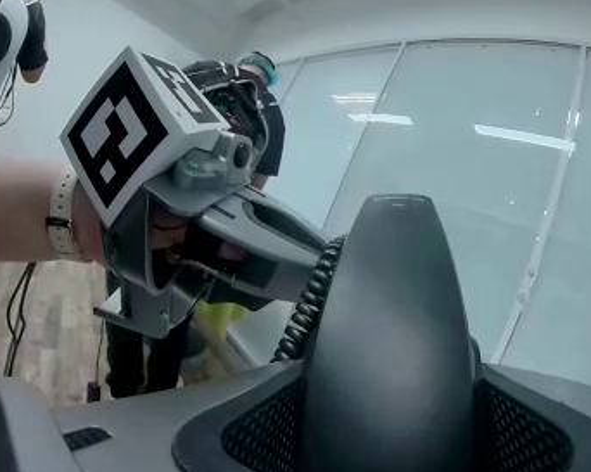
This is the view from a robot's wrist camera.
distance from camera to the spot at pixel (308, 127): 1.783 metres.
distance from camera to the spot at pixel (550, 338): 0.581 metres.
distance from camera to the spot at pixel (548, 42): 0.679 metres.
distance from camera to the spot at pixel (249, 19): 3.231 metres.
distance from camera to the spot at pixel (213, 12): 3.032 metres.
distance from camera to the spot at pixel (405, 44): 1.328 metres.
